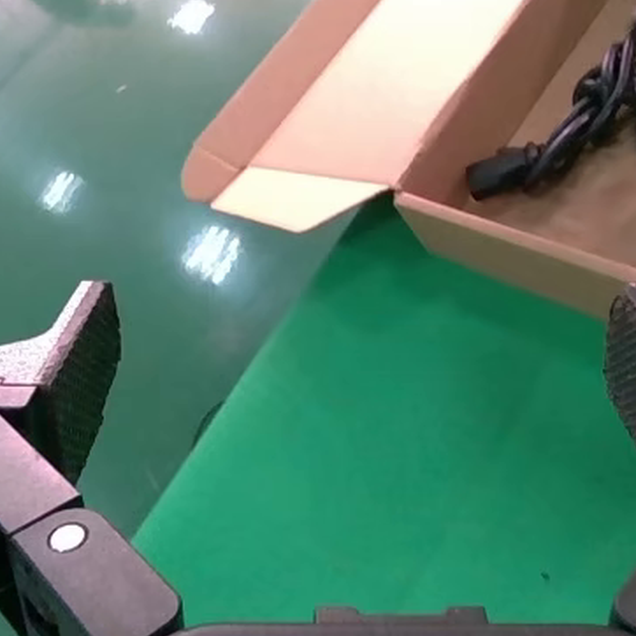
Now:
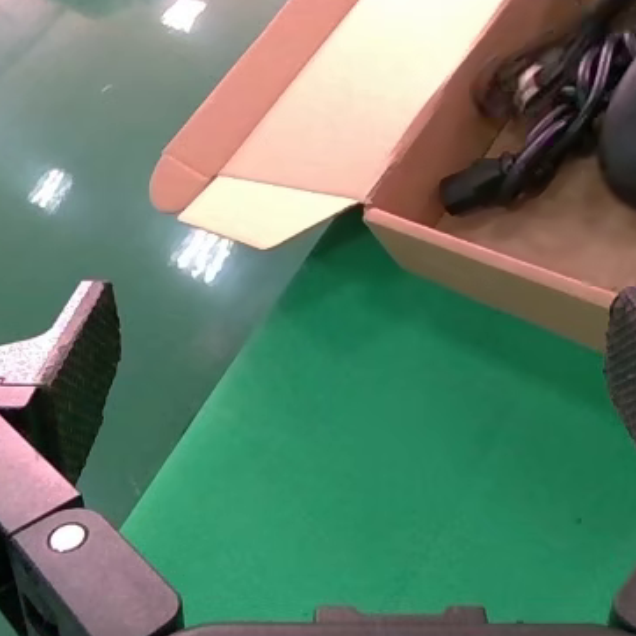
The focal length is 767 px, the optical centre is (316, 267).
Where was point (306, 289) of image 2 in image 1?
[337, 270]
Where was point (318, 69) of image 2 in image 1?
[343, 65]
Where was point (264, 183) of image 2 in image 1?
[294, 172]
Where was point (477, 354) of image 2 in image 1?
[503, 330]
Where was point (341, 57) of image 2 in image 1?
[366, 53]
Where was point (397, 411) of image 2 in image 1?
[427, 385]
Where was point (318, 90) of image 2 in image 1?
[344, 84]
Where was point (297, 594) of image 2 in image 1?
[334, 556]
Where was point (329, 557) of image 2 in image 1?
[364, 522]
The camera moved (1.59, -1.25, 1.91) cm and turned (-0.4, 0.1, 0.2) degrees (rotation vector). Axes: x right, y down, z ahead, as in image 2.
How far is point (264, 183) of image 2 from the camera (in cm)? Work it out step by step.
Match in image 1: (294, 172)
Lens distortion: small
Without the rotation = (294, 172) rotated by (0.4, -0.1, -0.2) degrees = (292, 167)
Shift in x = 292 − 264 = 28 px
Pixels from centre = 292 − 316 = -24 px
Depth = (focal length × move right − pixels from centre × move ahead) ÷ shift = (767 × 1.59 − (-24) × 1.91) ÷ 28 = (1219.53 − (-45.84)) ÷ 28 = 1265.37 ÷ 28 = 45.2 cm
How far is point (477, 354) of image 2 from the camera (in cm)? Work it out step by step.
Match in image 1: (503, 330)
Lens distortion: small
Without the rotation = (503, 330) rotated by (0.4, -0.1, -0.2) degrees = (502, 324)
Shift in y = 324 − 354 = -30 px
Pixels from centre = 324 − 267 = 57 px
Depth = (focal length × move down − pixels from centre × move ahead) ÷ shift = (767 × (-1.25) − 57 × 1.91) ÷ (-30) = (-958.75 − 108.87) ÷ (-30) = -1067.62 ÷ (-30) = 35.6 cm
